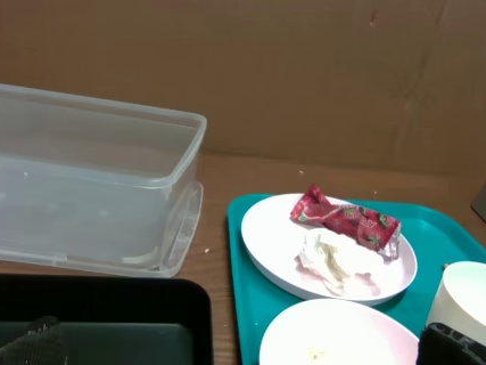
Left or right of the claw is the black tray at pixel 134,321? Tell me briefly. Left, I think.
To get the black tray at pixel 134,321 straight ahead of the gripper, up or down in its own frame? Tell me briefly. It's down in the gripper's frame.
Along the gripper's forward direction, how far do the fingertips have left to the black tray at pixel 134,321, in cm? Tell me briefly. That'd be 15 cm.
